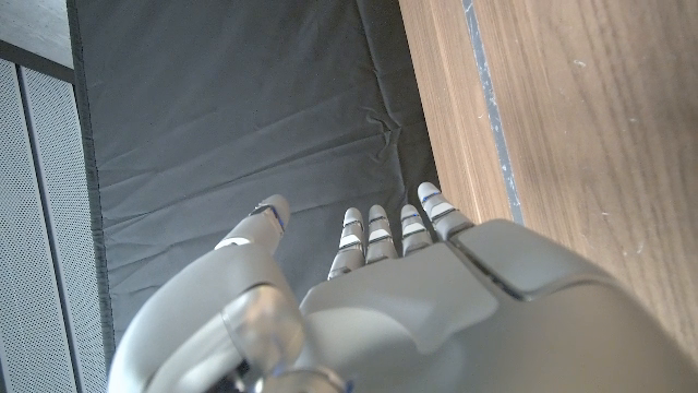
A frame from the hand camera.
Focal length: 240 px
What distance is the dark curtain near (241, 121) from the camera at? -> around 55.6cm
Does the camera see the spot at (76, 61) from a shorter distance than the spot at (86, 364)? Answer yes or no. -> yes
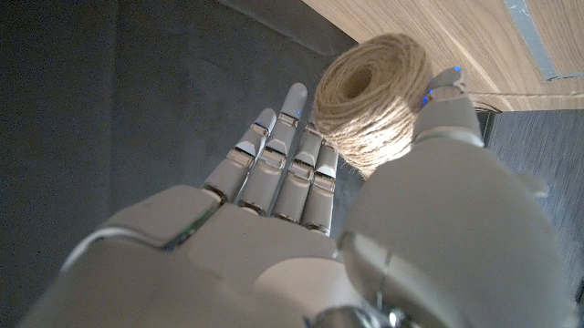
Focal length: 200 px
What distance is the spool near (374, 91) from the camera at? -> around 10.2cm
Does the camera see the spot at (194, 21) from a shorter distance than the spot at (466, 43)? Answer yes or no. -> yes
